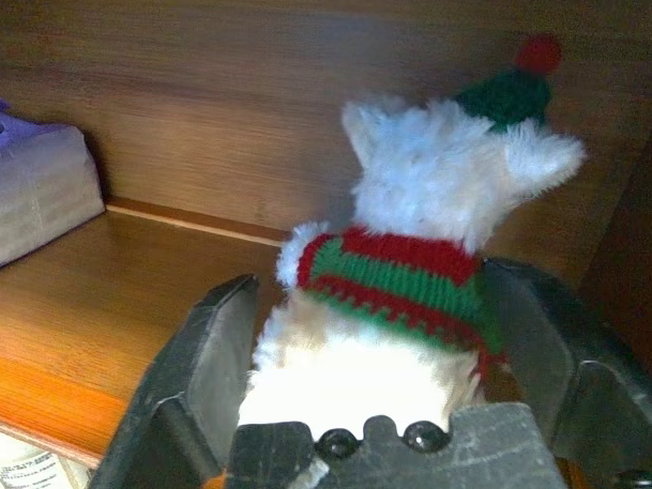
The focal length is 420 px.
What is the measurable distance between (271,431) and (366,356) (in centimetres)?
5.7

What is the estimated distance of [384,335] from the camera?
122mm

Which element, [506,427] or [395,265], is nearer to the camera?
[506,427]

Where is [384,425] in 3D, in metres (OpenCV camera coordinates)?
(0.009, 0.028, 0.064)

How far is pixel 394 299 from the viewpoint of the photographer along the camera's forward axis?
12.5 centimetres

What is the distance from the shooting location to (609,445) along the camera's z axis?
6.9 cm

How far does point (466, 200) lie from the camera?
0.427ft

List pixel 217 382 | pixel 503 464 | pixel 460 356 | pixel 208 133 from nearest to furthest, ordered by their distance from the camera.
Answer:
pixel 503 464 → pixel 217 382 → pixel 460 356 → pixel 208 133

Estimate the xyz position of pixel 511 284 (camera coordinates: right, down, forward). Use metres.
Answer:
(0.043, 0.009, 0.097)

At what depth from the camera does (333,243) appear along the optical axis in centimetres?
14.0

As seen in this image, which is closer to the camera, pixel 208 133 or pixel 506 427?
pixel 506 427

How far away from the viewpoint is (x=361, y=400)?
0.380 ft

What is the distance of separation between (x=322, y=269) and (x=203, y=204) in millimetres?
229

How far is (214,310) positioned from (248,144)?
9.09 inches

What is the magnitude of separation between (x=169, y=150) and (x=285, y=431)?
30.3 centimetres

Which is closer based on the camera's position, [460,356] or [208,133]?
[460,356]

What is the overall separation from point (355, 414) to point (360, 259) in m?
0.046

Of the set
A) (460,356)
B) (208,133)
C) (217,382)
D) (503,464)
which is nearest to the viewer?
(503,464)

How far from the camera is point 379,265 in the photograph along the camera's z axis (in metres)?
0.129

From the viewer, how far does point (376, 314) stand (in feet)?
0.411

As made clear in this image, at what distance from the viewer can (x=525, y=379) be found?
3.47 inches

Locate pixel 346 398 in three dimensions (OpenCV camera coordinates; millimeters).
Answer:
(6, 43, 116)

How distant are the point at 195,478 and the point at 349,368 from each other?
51mm
